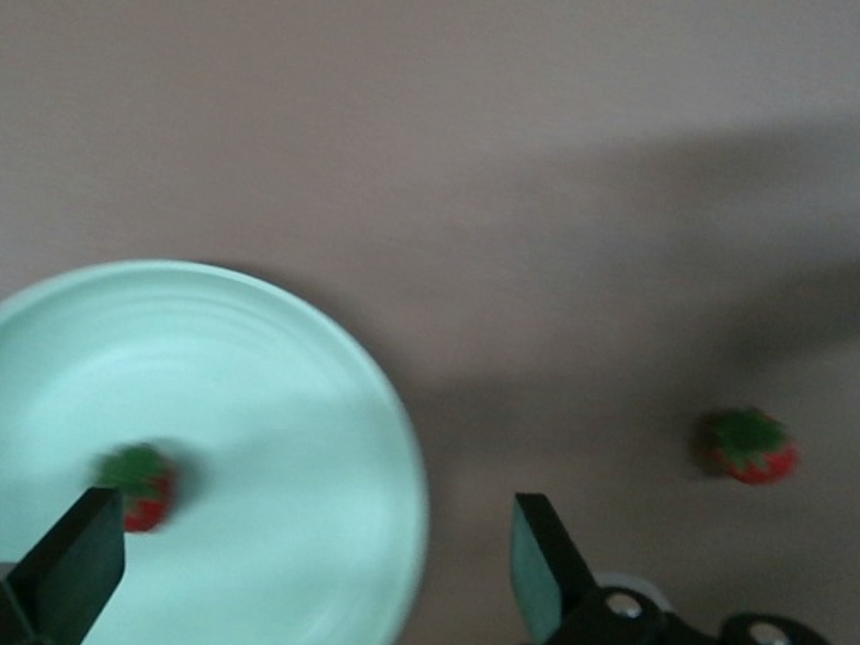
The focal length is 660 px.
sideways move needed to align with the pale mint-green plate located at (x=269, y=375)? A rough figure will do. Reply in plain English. To be in line with the pale mint-green plate located at (x=269, y=375), the fingertips should slide 3 cm left.
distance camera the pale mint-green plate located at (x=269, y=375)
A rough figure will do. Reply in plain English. The camera sees the pale mint-green plate located at (x=269, y=375) at a depth of 27 cm.
